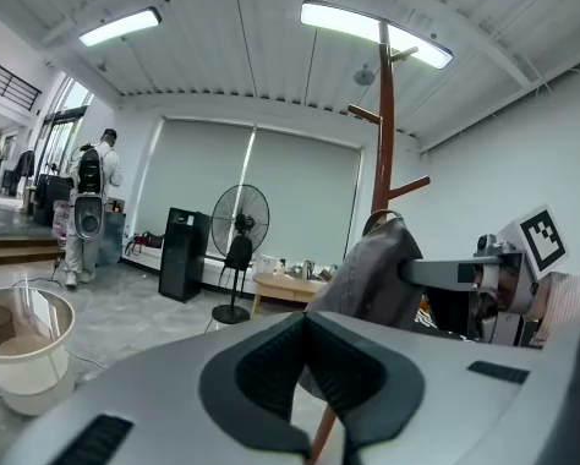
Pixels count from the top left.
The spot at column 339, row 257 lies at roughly 2.75 meters from the camera.
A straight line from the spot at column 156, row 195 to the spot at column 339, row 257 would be 3.14 meters long.
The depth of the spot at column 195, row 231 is 1.99 meters.
